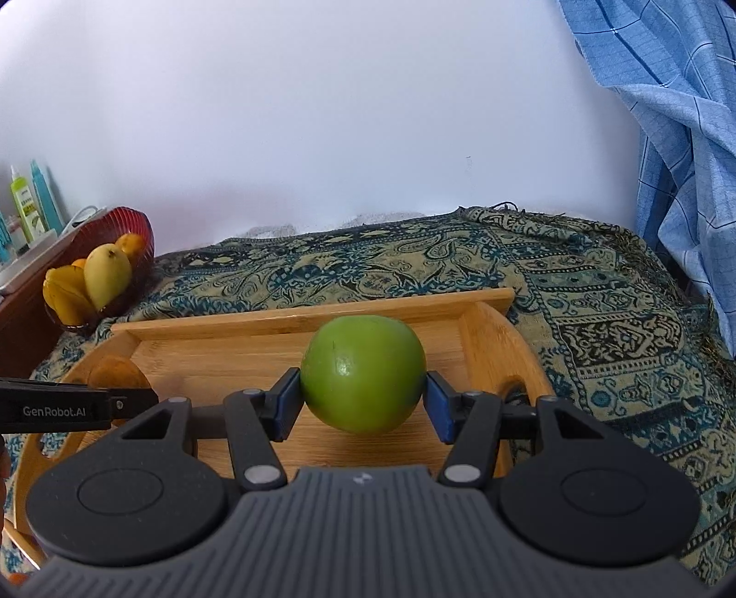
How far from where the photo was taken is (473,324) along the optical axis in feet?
0.721

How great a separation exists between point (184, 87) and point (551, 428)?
0.618 m

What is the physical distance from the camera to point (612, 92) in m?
0.356

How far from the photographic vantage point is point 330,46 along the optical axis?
1.282 feet

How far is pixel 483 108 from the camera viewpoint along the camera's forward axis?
0.418 metres

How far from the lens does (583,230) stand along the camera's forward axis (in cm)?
34.4

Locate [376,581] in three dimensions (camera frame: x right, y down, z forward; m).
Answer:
(0.002, 0.038, 0.033)

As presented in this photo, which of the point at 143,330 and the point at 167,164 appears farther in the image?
the point at 167,164

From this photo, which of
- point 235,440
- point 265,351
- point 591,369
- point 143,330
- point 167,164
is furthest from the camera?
point 167,164

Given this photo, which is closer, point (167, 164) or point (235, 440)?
point (235, 440)

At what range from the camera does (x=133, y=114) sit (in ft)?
1.497

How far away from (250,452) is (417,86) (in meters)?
0.486

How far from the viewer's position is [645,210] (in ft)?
1.245

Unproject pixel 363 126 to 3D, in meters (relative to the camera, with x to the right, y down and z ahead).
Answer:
(-0.001, -0.240, 0.456)

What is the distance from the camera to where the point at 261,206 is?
540mm

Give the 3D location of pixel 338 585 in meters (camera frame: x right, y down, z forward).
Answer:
(-0.003, 0.038, 0.032)

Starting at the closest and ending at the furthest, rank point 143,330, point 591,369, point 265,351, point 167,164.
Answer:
point 591,369 < point 265,351 < point 143,330 < point 167,164

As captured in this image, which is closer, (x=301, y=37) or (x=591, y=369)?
(x=591, y=369)

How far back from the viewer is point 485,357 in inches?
7.53

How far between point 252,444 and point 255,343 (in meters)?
0.200

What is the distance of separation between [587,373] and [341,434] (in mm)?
161

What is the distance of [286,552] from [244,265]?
1.342 ft

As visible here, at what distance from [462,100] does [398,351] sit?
434 mm
